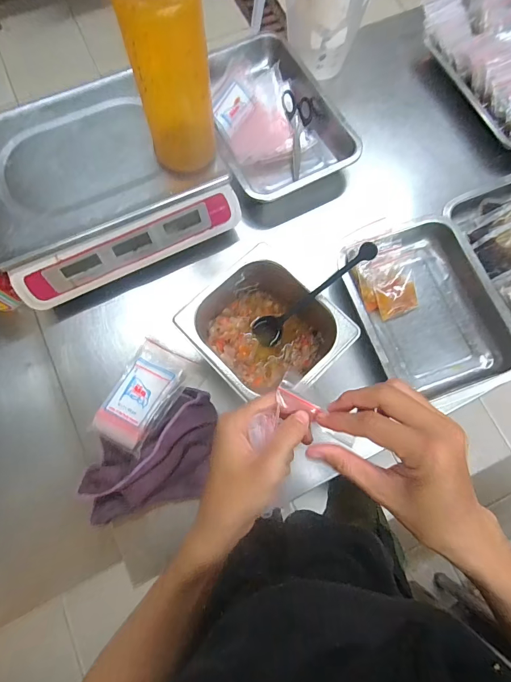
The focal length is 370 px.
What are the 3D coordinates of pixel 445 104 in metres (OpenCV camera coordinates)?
(0.335, -0.415, 0.647)

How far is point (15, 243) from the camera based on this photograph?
46.2 cm

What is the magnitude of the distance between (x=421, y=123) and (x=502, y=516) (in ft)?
4.38

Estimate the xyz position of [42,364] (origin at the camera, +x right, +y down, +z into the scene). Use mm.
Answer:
(-334, 37, 579)

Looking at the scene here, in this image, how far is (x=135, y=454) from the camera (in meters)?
0.47

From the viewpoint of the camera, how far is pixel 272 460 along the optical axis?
0.26 metres

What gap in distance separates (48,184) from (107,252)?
11.4 cm

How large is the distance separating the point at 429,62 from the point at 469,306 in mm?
475

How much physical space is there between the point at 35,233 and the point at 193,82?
0.878 ft

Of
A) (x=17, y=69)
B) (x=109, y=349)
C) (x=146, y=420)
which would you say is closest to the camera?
(x=146, y=420)

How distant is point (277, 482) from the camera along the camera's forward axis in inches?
9.96

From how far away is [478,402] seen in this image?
1.30 metres

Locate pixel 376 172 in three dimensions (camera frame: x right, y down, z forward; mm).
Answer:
(212, -296, 647)

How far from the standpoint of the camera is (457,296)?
1.805ft

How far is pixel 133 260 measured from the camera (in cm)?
52.9

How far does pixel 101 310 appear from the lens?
1.794 feet

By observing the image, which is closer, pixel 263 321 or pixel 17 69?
pixel 263 321

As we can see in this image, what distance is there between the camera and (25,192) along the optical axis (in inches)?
19.22

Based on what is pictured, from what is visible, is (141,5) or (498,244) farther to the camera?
(498,244)

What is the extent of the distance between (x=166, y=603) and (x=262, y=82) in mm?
711

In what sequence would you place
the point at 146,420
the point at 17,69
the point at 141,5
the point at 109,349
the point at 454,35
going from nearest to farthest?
1. the point at 141,5
2. the point at 146,420
3. the point at 109,349
4. the point at 454,35
5. the point at 17,69

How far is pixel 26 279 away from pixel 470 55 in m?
0.77
